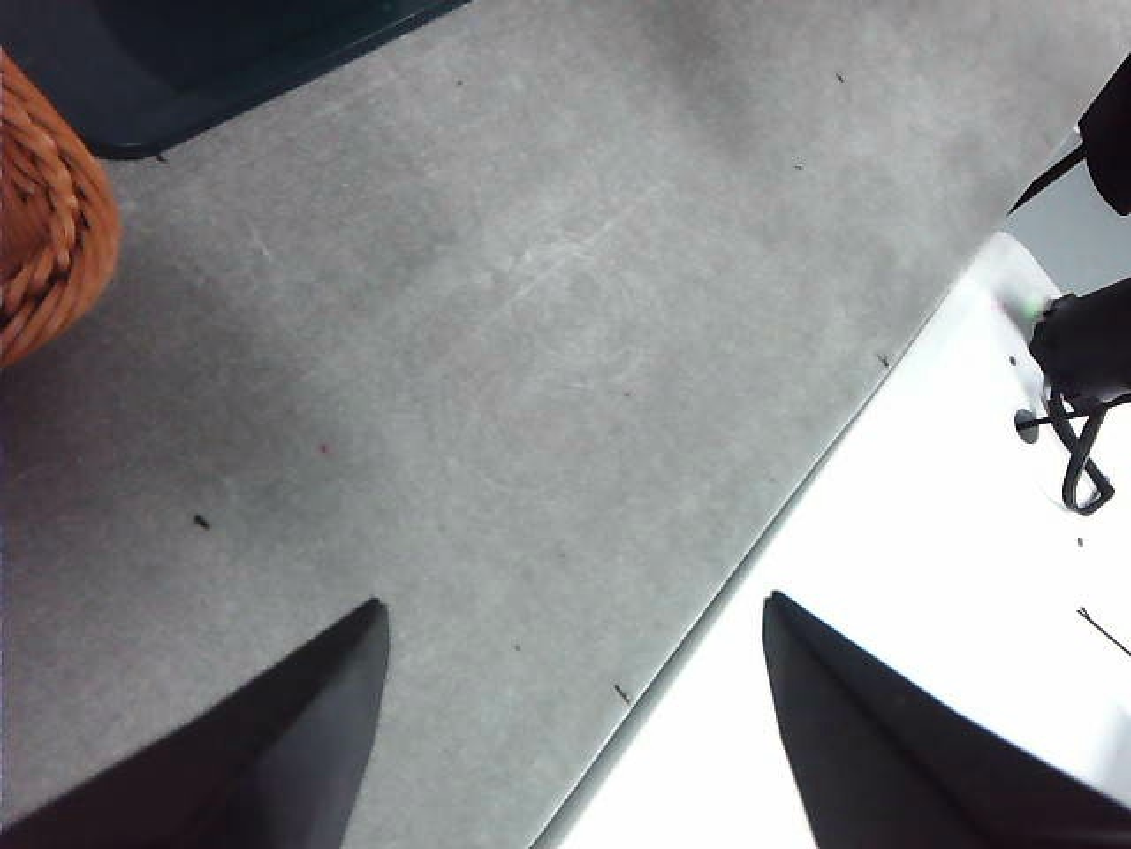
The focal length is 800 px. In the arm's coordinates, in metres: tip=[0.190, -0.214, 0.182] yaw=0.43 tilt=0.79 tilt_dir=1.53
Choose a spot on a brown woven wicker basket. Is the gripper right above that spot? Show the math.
Brown woven wicker basket: at (60, 229)
Where the gripper would land: (378, 664)
Offset right in the picture ≈ -0.097 m
Offset up in the picture ≈ 0.097 m
Picture right, in the arm's axes = (cos(yaw), sin(yaw)) = (cos(0.43), sin(0.43)) = (0.909, 0.417)
Picture up, in the arm's axes = (-sin(yaw), cos(yaw)) = (-0.417, 0.909)
Move = offset right × picture right + offset up × picture up = -0.097 × (0.909, 0.417) + 0.097 × (-0.417, 0.909) = (-0.129, 0.048) m
New position = tip + move = (0.190, -0.214) + (-0.129, 0.048) = (0.061, -0.166) m
Distance to move = √((-0.129)² + 0.048²) = 0.138 m
Lined up (within 0.02 m)? 0.138 ≥ 0.02, so no
